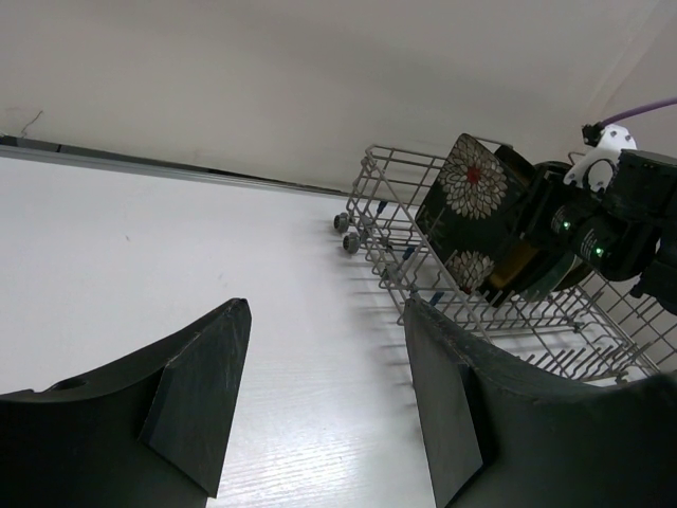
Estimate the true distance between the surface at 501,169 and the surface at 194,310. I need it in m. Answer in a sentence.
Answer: The actual distance between the surface at 501,169 and the surface at 194,310 is close to 0.454 meters.
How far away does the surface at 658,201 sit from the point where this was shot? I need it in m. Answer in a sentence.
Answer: In camera coordinates, the surface at 658,201 has a depth of 0.365 meters.
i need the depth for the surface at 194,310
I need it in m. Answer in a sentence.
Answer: Looking through the camera, the surface at 194,310 is about 0.503 meters away.
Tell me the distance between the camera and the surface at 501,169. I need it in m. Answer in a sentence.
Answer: The surface at 501,169 appears at a camera distance of 0.581 meters.
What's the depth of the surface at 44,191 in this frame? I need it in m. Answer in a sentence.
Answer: The camera sees the surface at 44,191 at a depth of 0.556 meters.
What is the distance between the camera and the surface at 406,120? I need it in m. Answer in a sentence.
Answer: The distance between the lens and the surface at 406,120 is 0.786 meters.
